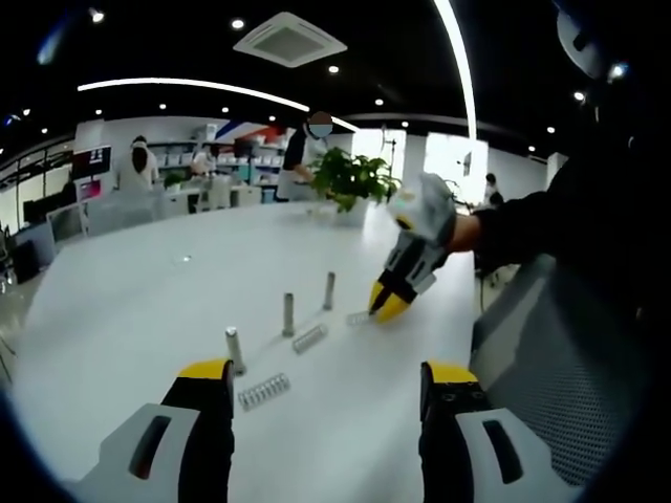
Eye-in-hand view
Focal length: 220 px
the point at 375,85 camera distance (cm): 305.1
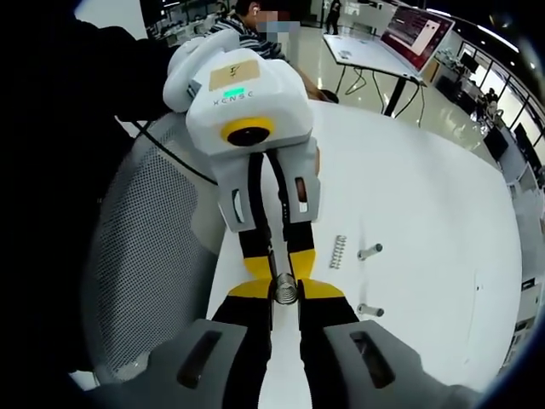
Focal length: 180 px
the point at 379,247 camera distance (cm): 20.0
